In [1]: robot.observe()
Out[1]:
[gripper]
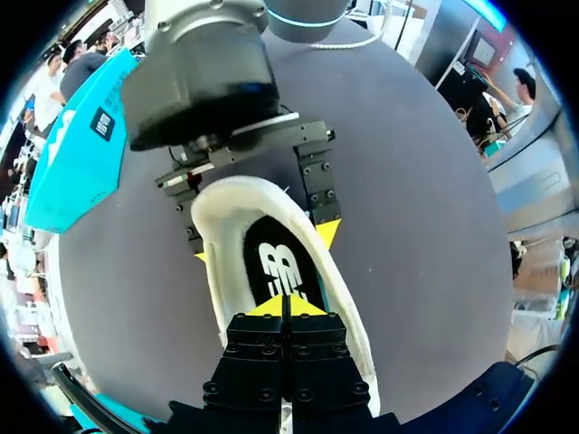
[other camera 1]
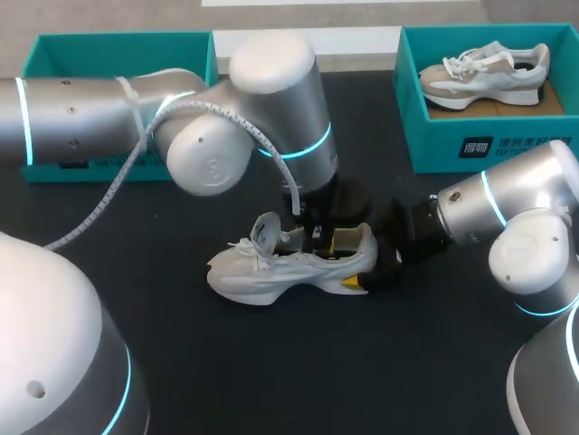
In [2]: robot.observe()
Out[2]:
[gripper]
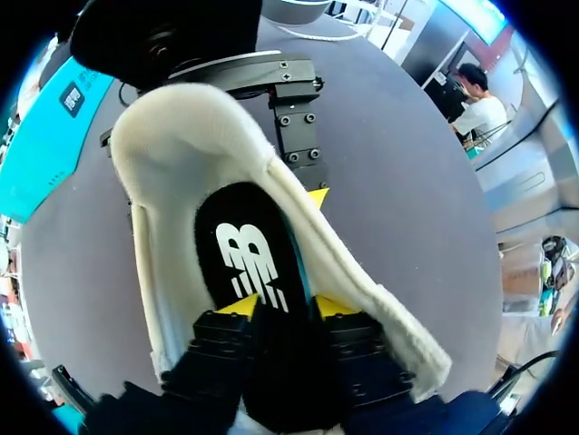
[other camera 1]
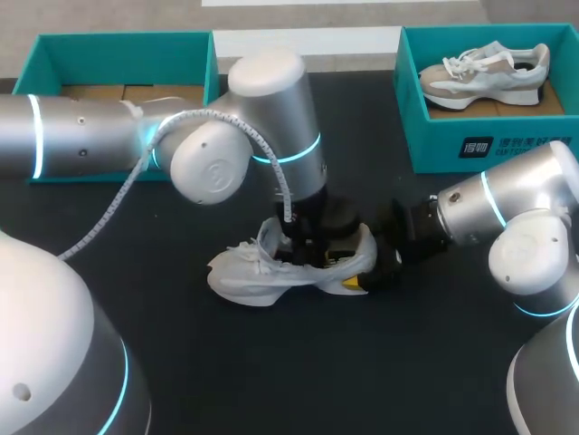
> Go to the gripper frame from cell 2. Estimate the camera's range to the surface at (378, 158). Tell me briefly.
Approximately 0.186 metres.
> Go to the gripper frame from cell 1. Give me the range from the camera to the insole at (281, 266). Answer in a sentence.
The insole at (281, 266) sits about 0.148 metres away.
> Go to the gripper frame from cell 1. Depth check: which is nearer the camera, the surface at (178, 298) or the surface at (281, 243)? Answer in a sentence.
The surface at (281, 243) is the nearer one.
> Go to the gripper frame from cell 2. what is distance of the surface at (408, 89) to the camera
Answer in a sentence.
Its depth is about 0.256 metres.
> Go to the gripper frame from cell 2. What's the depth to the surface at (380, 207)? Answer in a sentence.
The depth is 0.169 metres.
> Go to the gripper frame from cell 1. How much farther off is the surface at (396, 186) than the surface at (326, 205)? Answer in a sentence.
I'd say 0.066 metres.
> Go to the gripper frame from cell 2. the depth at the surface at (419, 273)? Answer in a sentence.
It's about 0.156 metres away.
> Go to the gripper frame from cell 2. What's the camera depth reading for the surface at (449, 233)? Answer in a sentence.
I'd say 0.176 metres.
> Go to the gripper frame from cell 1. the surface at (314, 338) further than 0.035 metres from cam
Yes
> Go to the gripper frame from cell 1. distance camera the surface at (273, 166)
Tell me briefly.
About 0.210 metres from the camera.
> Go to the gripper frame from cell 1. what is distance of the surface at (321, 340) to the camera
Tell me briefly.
Around 0.069 metres.
